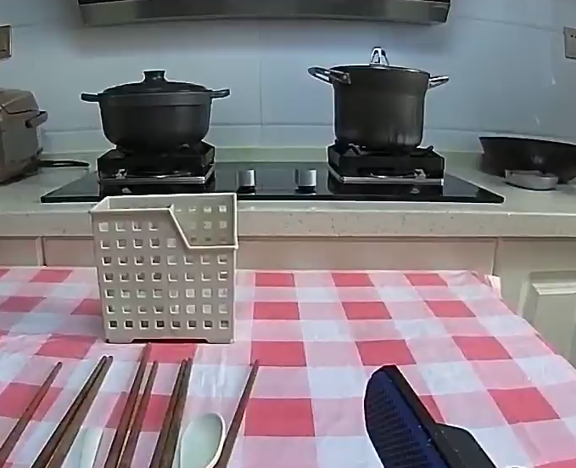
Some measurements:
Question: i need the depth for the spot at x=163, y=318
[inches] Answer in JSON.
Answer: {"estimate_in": 21}

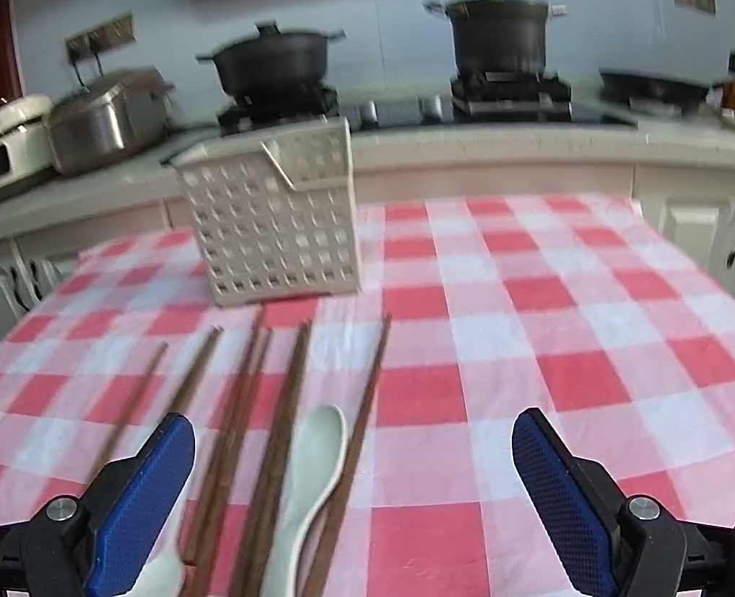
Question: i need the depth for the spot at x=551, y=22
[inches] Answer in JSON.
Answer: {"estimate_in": 37}

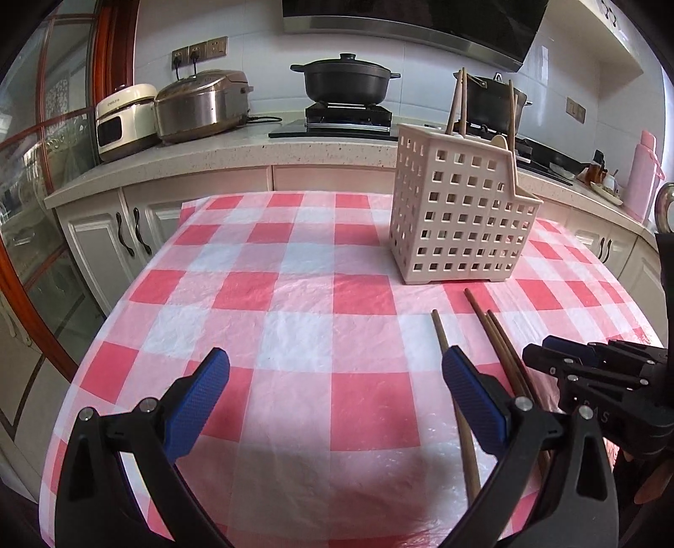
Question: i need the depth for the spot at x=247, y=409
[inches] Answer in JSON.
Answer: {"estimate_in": 6}

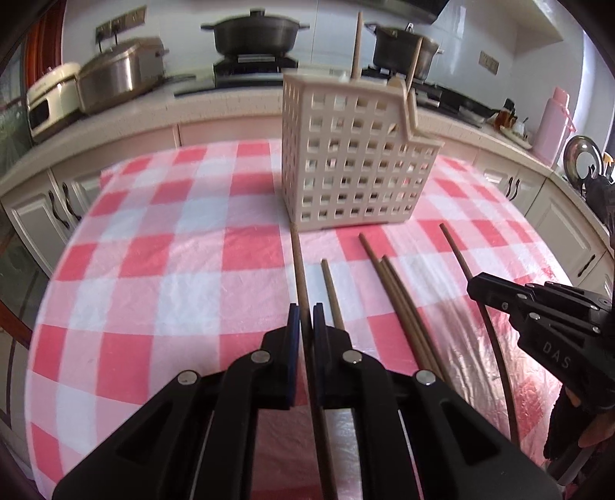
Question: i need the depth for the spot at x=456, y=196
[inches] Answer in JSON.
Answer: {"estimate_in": 13}

